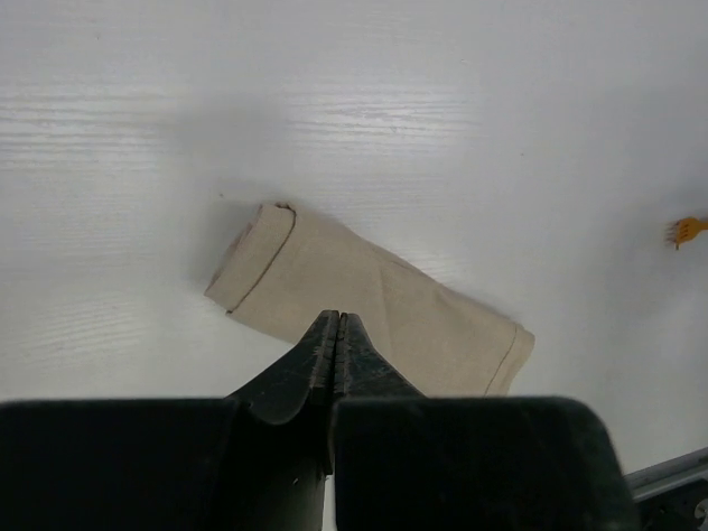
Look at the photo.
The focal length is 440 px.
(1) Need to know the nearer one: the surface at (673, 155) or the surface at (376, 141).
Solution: surface at (376, 141)
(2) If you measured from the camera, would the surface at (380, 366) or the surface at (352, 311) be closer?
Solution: surface at (380, 366)
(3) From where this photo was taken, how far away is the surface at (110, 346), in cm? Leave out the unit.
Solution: 26.9
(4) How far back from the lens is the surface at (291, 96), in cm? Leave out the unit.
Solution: 26.7
